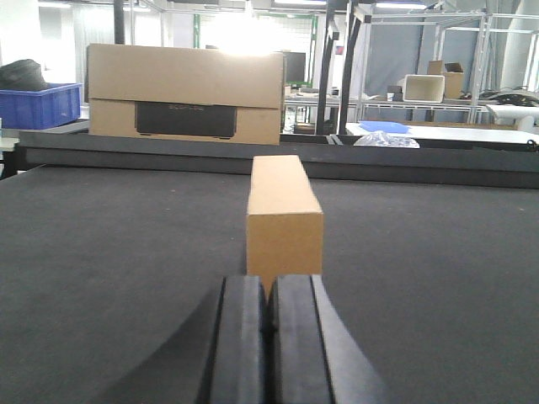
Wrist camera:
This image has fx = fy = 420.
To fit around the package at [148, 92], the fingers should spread 21.4 centimeters.
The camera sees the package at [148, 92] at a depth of 101.0 centimeters.
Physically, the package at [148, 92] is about 46.2 centimeters in length.
